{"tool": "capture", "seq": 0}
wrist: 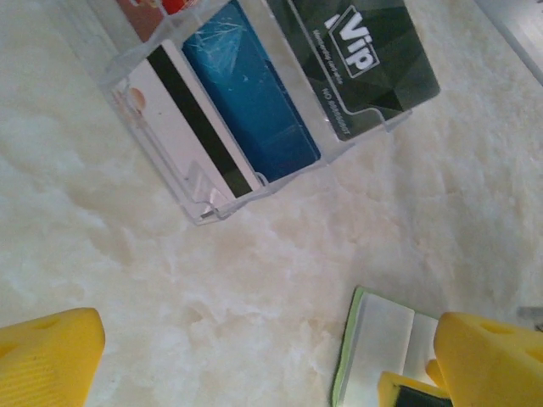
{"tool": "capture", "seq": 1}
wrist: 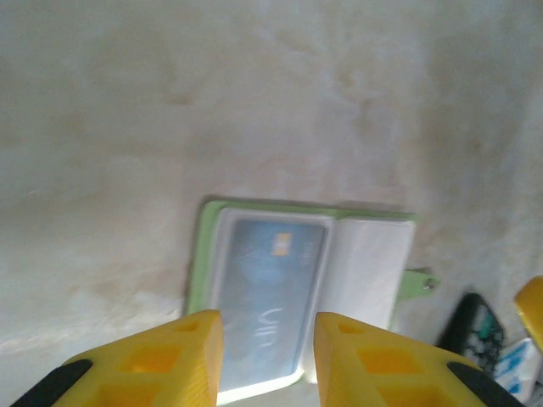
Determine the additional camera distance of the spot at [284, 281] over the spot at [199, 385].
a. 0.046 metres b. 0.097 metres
b
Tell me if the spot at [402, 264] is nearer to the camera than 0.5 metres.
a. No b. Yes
b
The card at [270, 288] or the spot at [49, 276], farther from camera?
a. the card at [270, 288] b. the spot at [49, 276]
a
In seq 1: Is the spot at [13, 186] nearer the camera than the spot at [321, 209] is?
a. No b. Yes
b
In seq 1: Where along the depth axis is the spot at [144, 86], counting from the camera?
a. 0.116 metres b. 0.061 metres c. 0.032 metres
a
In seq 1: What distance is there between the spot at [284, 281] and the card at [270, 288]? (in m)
0.008 metres.
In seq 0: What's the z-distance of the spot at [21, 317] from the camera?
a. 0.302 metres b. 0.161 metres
b
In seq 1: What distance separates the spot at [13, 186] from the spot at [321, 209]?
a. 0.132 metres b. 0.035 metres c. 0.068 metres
a
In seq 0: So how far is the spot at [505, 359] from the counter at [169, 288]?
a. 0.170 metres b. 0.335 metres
a
